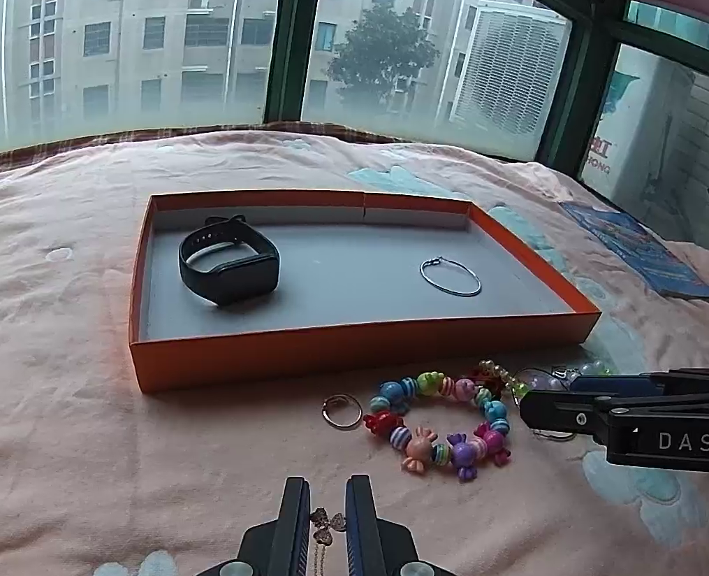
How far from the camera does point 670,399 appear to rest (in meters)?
0.132

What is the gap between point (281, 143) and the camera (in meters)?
0.586

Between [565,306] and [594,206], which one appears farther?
[594,206]

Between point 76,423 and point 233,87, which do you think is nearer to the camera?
point 76,423

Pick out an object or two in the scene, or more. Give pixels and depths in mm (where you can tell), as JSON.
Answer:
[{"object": "small ring", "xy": [342, 412]}, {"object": "orange tray", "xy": [365, 349], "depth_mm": 213}, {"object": "black watch band", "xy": [229, 265]}, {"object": "colourful candy bracelet", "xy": [442, 426]}, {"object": "silver hoop", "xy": [450, 277]}, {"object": "blue booklet", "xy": [641, 254], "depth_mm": 514}]

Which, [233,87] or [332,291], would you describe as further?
[233,87]

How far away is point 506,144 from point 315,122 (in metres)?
0.435

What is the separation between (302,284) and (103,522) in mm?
191

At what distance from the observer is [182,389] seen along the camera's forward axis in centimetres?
18.6

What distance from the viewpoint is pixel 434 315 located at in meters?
0.279

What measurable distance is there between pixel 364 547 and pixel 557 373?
8.48 inches

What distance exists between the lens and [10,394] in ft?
0.524

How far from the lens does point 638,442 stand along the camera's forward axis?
0.120 m

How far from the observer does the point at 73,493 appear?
128 millimetres

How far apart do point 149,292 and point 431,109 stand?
67.0 cm

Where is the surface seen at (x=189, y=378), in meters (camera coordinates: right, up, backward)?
(-0.076, -0.040, -0.184)

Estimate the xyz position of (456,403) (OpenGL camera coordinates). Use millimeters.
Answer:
(53, -58, -211)

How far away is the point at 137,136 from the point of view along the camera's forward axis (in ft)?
1.817
